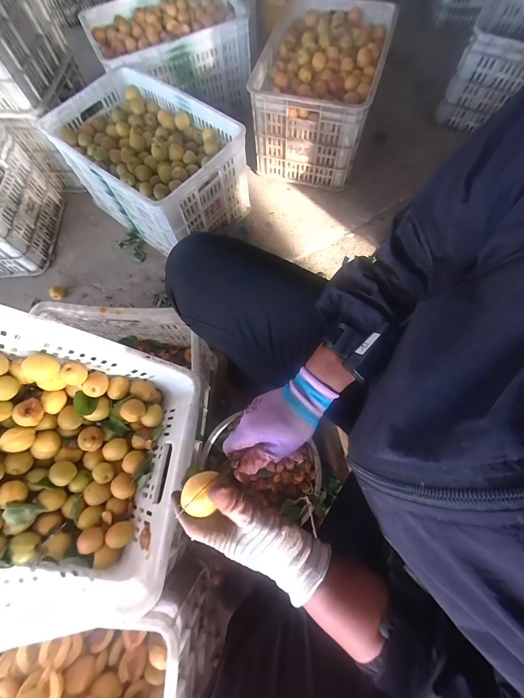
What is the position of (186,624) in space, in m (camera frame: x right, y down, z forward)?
(-0.136, 0.498, 0.524)

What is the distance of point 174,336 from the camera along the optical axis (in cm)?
71.3

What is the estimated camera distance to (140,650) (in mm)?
514

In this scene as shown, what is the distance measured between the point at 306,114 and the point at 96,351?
2.443 ft

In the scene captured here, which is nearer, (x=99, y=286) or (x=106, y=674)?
(x=106, y=674)

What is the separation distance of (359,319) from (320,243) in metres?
0.657

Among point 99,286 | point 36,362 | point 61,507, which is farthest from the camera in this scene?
point 99,286

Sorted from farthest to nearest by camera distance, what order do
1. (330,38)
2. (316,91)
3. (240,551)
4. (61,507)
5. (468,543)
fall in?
(316,91) → (330,38) → (61,507) → (240,551) → (468,543)

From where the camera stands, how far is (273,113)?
2.423ft

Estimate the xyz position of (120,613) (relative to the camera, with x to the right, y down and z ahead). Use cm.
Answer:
(-19.1, 35.7, 39.1)

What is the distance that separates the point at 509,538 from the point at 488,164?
228 millimetres

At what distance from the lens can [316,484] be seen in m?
0.670

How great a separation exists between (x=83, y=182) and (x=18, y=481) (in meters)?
0.830

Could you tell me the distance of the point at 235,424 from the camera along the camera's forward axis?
71.9cm

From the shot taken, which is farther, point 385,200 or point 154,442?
point 385,200

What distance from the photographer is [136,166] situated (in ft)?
2.496

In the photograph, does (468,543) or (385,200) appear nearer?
(468,543)

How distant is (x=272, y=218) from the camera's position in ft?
3.085

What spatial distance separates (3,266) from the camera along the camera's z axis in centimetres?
87.6

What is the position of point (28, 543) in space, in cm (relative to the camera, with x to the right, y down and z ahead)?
(-37.9, 31.7, 47.1)

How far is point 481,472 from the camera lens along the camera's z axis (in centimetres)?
13.6

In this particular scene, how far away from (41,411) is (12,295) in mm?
585

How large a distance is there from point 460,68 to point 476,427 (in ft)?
2.321
